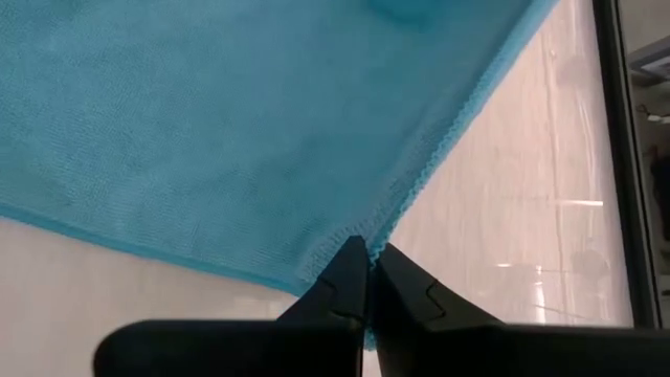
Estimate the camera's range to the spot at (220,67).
I'd say 8.3 inches.

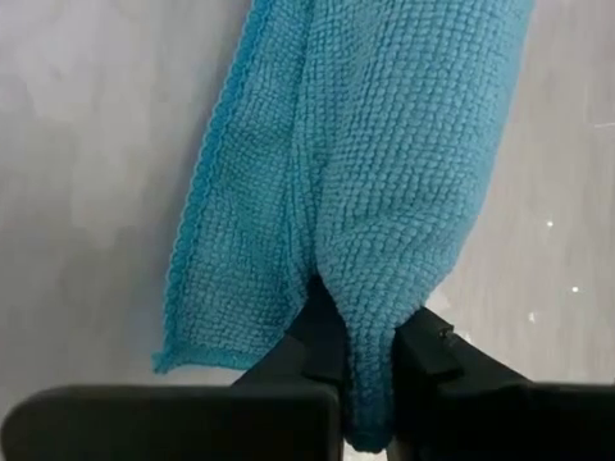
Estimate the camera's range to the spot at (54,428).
I'd say 1.4 inches.

